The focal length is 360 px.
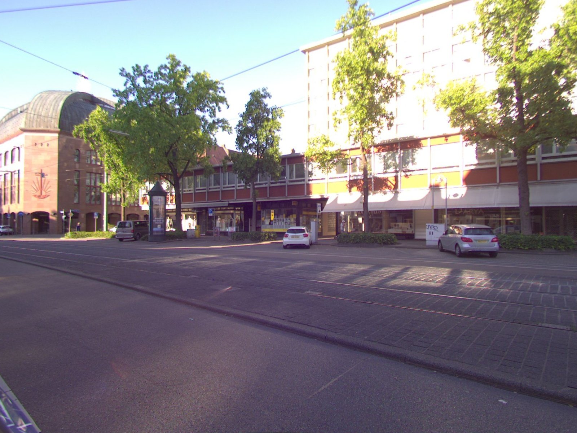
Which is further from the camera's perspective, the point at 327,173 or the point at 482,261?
the point at 327,173

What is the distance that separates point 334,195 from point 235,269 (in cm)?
2245

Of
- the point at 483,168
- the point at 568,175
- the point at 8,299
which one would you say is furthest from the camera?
the point at 483,168

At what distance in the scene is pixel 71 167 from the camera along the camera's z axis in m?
58.4

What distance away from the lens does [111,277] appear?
29.7 ft

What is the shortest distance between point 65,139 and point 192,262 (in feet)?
188

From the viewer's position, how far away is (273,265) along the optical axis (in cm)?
1215

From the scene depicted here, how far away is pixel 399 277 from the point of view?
9.33m

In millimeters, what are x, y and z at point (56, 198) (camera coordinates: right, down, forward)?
(-36873, -2821, 56347)

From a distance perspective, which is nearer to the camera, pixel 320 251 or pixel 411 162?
pixel 320 251

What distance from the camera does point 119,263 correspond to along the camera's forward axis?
12.4m

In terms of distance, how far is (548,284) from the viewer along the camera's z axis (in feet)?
26.4

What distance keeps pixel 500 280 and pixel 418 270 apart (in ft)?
7.77

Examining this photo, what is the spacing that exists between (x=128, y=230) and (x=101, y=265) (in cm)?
2276

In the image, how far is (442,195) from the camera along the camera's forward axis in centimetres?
2663

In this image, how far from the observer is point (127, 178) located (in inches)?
1685

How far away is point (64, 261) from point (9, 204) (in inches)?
2399

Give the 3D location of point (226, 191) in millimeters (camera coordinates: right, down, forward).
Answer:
(-6930, -2765, 39963)

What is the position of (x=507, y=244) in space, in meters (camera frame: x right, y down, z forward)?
(11.67, 1.46, 19.43)

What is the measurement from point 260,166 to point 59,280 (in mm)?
25817

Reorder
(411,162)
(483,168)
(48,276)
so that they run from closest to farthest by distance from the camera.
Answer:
(48,276) < (483,168) < (411,162)

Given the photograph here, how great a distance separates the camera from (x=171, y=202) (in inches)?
1777

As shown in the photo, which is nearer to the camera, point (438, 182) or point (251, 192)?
point (438, 182)
